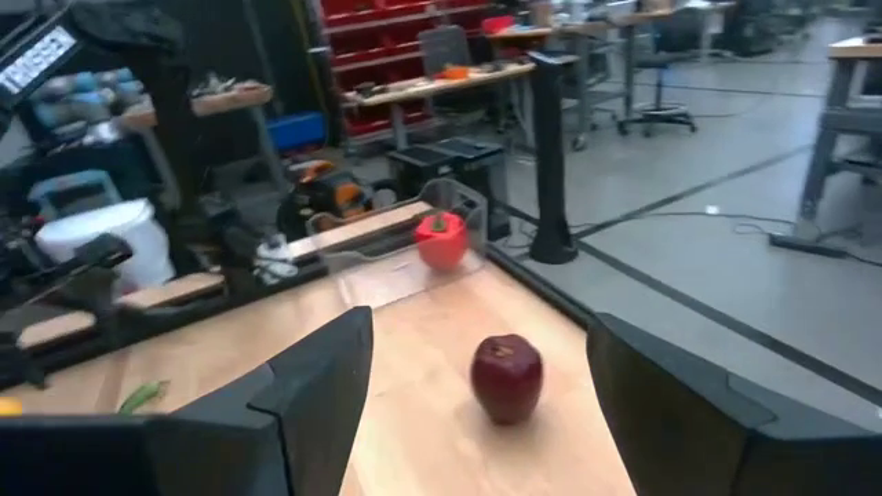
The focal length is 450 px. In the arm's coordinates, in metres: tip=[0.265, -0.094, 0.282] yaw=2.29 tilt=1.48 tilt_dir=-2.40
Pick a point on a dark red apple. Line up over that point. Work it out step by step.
Dark red apple: at (506, 378)
Going straight down, the gripper lands: below the picture
Gap right in the picture ≈ 0.001 m
Gap up in the picture ≈ 0.221 m
Picture right, in the arm's axes = (cos(yaw), sin(yaw)) = (cos(2.29), sin(2.29)) = (-0.659, 0.752)
Picture up, in the arm's axes = (-sin(yaw), cos(yaw)) = (-0.752, -0.659)
Move = gap right × picture right + gap up × picture up = 0.001 × (-0.659, 0.752) + 0.221 × (-0.752, -0.659) = (-0.167, -0.145) m
New position = tip + move = (0.265, -0.094) + (-0.167, -0.145) = (0.098, -0.239) m
Length of the move = √((-0.167)² + (-0.145)²) = 0.221 m
Lined up before moving (within 0.02 m)? 0.221 ≥ 0.02, so no
